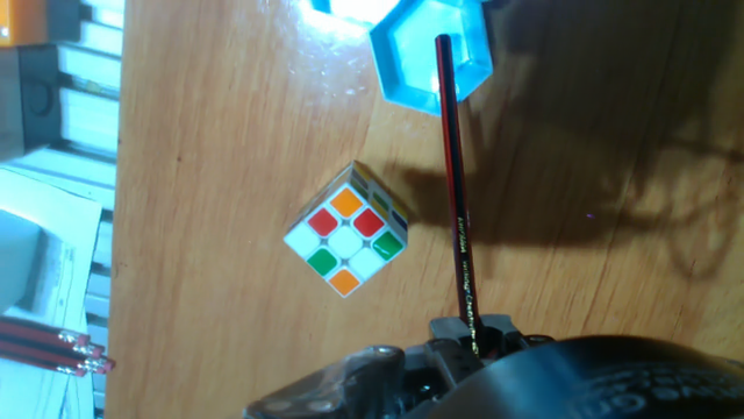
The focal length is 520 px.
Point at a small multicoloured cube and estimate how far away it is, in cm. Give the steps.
Location: (347, 236)
Opposite edges: (313, 268), (388, 195)
Apparent span = √((388 - 313)² + (268 - 195)²) = 105 px
Actual span ≈ 6.9 cm
Distance from the camera = focal length × actual span / apparent span = 520 × 6.9 / 105 = 34.2 cm
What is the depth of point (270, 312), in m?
0.402
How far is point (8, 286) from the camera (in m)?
0.373
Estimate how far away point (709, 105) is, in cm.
33.7
